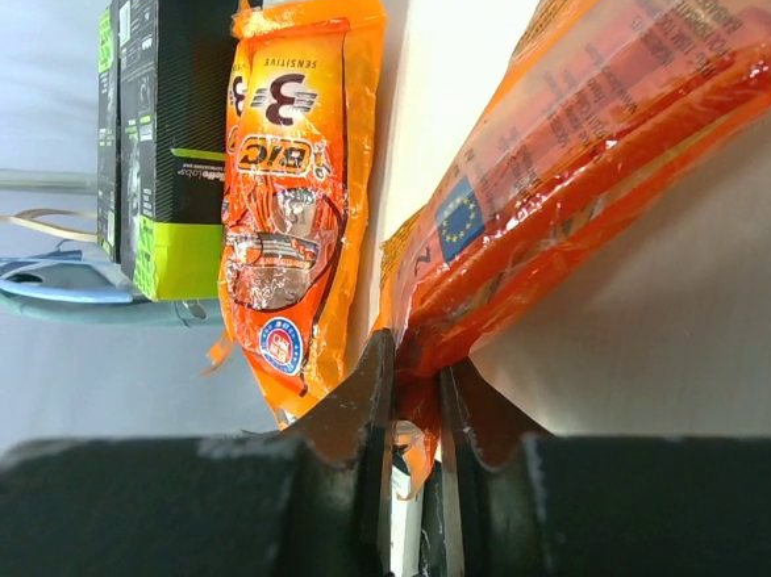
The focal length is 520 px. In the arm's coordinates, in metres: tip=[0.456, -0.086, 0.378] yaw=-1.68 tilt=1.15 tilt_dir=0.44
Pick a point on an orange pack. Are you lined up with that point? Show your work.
Orange pack: at (308, 54)
Going straight down, the gripper lands at: (464, 330)
Gap right in the image ≈ -0.053 m
Gap up in the image ≈ 0.099 m
Image right, in the arm's axes = (cos(yaw), sin(yaw)) = (cos(-1.68), sin(-1.68)) = (-0.109, -0.994)
Image up, in the arm's axes = (-sin(yaw), cos(yaw)) = (0.994, -0.109)
Move = gap right × image right + gap up × image up = -0.053 × (-0.109, -0.994) + 0.099 × (0.994, -0.109) = (0.104, 0.042) m
Goal = tip + move = (0.456, -0.086) + (0.104, 0.042) = (0.560, -0.044) m
Distance to move = √(0.104² + 0.042²) = 0.112 m
Lined up (within 0.02 m)? 0.112 ≥ 0.02, so no
